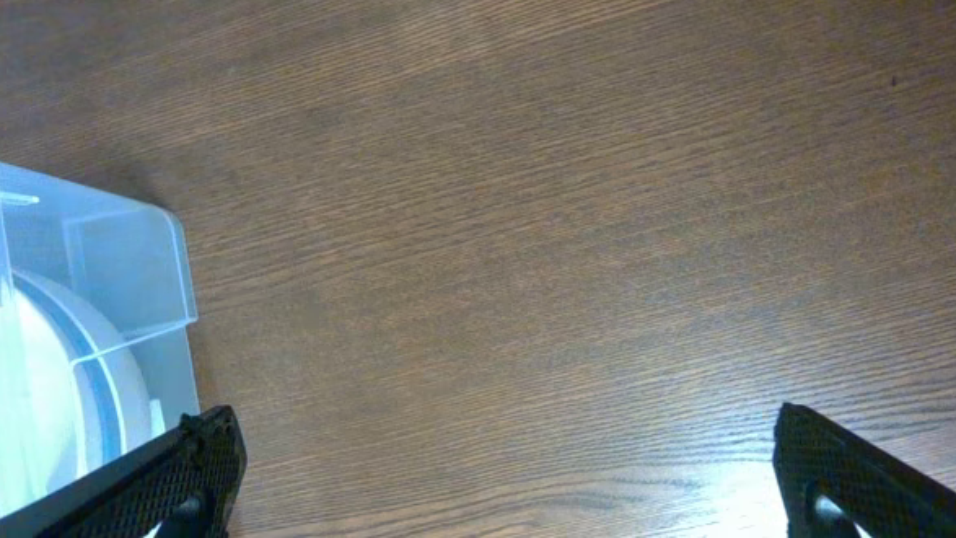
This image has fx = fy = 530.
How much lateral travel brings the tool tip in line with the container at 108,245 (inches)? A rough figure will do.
left: 10 inches
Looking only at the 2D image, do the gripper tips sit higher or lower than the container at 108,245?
lower
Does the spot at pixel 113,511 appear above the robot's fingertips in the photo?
no
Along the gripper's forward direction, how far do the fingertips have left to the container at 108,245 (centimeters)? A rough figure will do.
roughly 22 centimeters
